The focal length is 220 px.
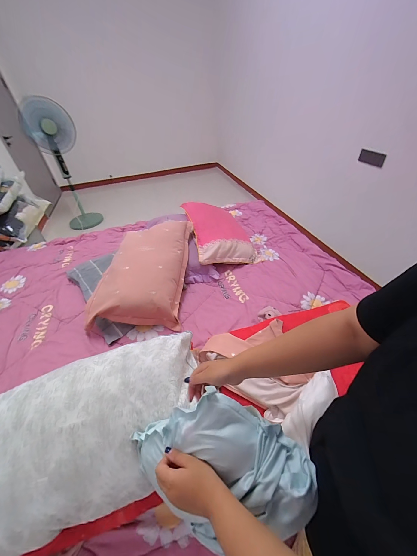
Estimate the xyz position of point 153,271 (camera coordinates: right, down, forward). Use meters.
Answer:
(-0.244, -0.029, 0.984)

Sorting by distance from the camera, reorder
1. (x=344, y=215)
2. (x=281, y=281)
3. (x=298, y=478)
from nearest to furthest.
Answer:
1. (x=298, y=478)
2. (x=281, y=281)
3. (x=344, y=215)

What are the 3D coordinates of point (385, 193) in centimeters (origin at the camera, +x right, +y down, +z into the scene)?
(120.2, -57.6, 150.9)

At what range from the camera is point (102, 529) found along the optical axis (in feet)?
1.761

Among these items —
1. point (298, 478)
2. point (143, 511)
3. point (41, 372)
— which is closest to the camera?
point (298, 478)

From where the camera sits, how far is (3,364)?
886mm

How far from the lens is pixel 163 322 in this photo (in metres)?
0.972

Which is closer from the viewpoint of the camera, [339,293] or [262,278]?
[339,293]

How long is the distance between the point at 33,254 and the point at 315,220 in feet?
6.927

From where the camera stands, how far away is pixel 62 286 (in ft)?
4.051

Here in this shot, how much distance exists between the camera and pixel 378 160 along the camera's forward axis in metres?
1.313

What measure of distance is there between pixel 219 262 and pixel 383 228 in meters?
1.374

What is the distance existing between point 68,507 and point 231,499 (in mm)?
348

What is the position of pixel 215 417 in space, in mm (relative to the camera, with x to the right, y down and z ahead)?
(12, 229, 364)

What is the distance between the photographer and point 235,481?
356mm

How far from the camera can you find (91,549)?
52.4cm

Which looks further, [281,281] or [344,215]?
[344,215]

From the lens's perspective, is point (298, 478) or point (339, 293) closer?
point (298, 478)

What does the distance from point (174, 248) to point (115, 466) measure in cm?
83.3

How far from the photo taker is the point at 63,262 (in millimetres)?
1387

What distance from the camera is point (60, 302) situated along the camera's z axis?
1.146 metres

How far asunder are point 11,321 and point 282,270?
53.51 inches

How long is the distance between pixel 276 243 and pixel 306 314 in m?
0.567
